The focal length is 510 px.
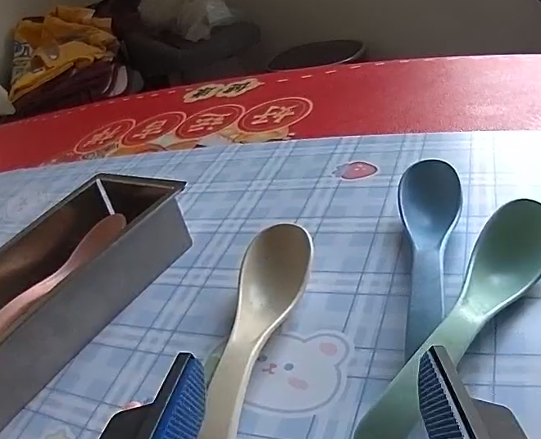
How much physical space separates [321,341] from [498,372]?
79mm

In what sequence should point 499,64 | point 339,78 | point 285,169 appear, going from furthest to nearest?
point 339,78, point 499,64, point 285,169

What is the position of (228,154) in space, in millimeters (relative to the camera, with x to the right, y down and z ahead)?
(-36, -55, 423)

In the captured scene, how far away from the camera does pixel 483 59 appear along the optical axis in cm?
49.6

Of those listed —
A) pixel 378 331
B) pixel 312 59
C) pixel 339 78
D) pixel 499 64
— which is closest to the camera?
pixel 378 331

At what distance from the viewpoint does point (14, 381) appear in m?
0.218

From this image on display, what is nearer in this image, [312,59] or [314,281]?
[314,281]

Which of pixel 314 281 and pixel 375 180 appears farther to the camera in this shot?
pixel 375 180

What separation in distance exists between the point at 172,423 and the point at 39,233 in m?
0.257

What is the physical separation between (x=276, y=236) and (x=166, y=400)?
16.8 centimetres

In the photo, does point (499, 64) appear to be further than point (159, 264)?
Yes

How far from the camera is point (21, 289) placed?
0.999 feet

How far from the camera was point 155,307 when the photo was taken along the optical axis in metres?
0.270

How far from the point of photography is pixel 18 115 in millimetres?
901

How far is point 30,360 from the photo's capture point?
22.6 cm

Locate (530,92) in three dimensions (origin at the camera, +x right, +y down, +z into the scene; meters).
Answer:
(0.227, -0.115, 0.396)

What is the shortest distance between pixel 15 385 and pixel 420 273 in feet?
0.658

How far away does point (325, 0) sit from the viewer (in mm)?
1202

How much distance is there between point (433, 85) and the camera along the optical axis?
0.452m

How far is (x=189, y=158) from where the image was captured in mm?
440

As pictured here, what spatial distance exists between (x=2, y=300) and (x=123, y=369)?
0.393 feet

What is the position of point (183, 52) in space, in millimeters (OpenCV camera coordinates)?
(-199, -374, 1087)

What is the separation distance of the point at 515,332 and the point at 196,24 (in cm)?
107.8
